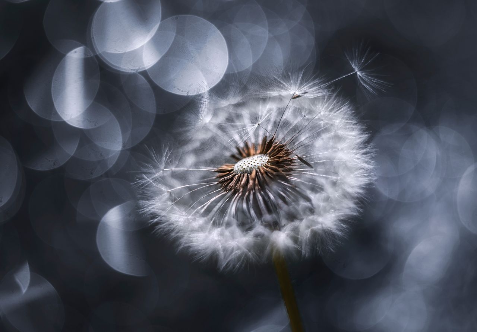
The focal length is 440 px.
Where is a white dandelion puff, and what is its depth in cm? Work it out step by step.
Pixel: (260, 178)
Endpoints: (144, 210), (369, 149)
Size in pixels = √((369 − 144)² + (210 − 149)²) = 233 px
Physical size ≈ 4.6 cm
Distance from the camera = focal length × physical size ÷ size in pixels = 440 × 4.6 ÷ 233 = 8.7 cm
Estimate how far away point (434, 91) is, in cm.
11.5
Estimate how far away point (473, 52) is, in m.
0.11
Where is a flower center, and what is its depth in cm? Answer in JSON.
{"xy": [250, 163], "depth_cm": 8.4}
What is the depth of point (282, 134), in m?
0.09
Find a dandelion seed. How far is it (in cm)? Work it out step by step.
Pixel: (366, 71)
Endpoints: (354, 45), (377, 93)
Size in pixels = √((377 − 354)² + (93 − 45)²) = 53 px
Physical size ≈ 1.1 cm
Distance from the camera = focal length × physical size ÷ size in pixels = 440 × 1.1 ÷ 53 = 9.1 cm
